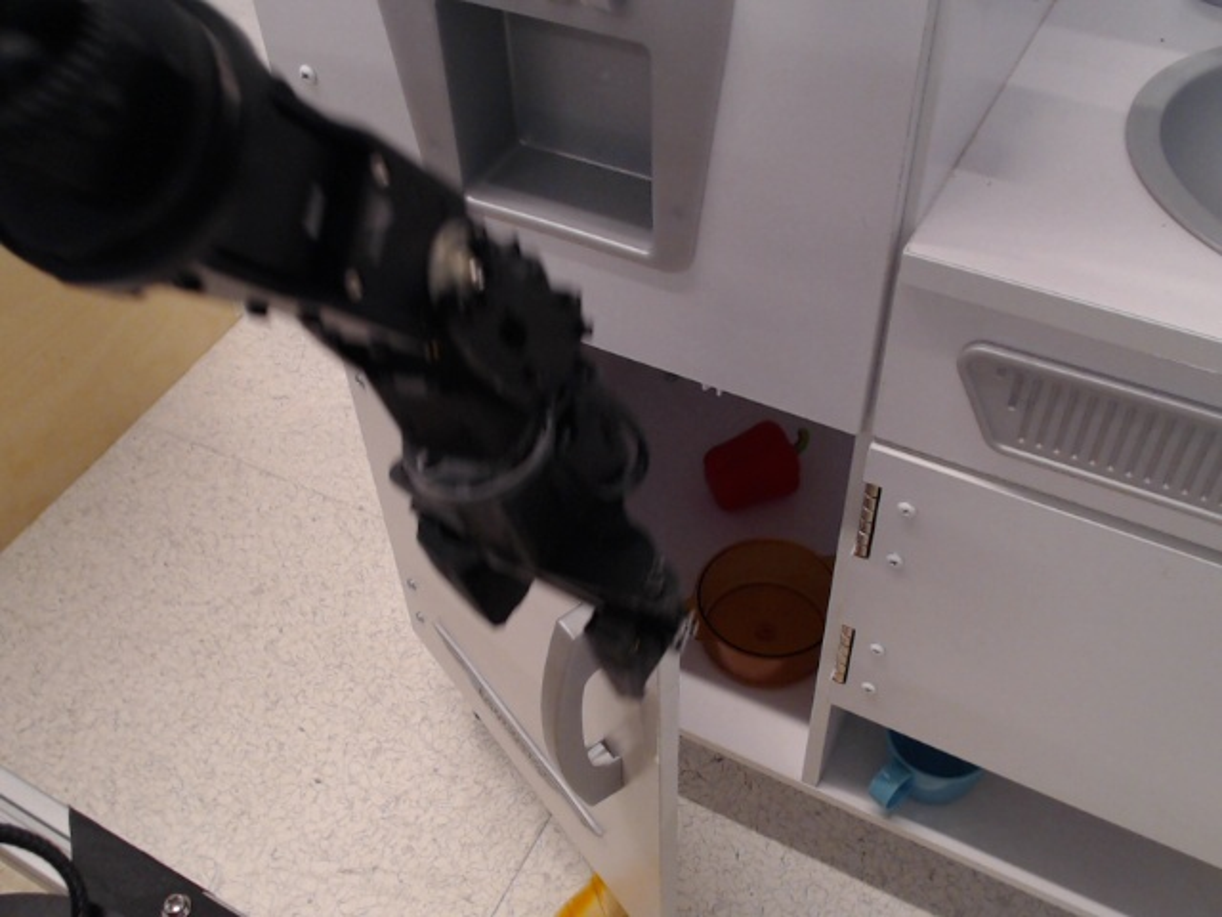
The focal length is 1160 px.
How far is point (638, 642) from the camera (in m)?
0.326
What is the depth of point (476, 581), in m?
0.366
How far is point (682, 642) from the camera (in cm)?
32.3
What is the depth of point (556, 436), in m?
0.291
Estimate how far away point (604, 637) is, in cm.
32.3
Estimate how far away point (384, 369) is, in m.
0.267
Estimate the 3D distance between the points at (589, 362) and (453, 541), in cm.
8.2
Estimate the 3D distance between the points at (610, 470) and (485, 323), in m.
0.095
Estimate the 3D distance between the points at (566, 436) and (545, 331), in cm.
4.1
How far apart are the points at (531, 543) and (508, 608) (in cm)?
8.7
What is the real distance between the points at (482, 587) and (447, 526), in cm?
2.8
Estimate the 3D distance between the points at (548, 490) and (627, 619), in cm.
4.6
